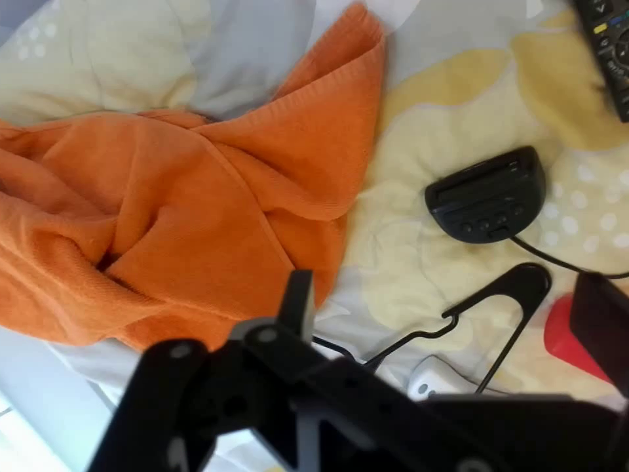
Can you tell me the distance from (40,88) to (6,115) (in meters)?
0.05

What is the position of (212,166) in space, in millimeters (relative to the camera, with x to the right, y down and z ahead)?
(-90, -62, 437)

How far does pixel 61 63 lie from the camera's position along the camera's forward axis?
1.590 feet

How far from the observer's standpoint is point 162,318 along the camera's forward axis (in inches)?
18.64

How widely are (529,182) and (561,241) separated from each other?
8.0 cm

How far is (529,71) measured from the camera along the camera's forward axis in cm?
35.9

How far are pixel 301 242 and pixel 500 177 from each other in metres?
0.19

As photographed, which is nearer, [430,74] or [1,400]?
[430,74]

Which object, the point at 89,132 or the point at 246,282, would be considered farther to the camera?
the point at 89,132

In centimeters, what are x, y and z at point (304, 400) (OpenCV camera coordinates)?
(-0.2, 3.2, 9.3)

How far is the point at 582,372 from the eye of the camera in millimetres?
491

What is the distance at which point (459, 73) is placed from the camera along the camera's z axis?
14.79 inches

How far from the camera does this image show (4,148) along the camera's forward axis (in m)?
0.49

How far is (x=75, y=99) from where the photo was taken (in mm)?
491

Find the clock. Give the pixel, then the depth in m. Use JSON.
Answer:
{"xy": [488, 197], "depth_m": 0.390}

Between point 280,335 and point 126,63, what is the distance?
422mm

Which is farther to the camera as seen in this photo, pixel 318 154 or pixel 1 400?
pixel 1 400

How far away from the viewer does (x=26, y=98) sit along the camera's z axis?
50.8cm
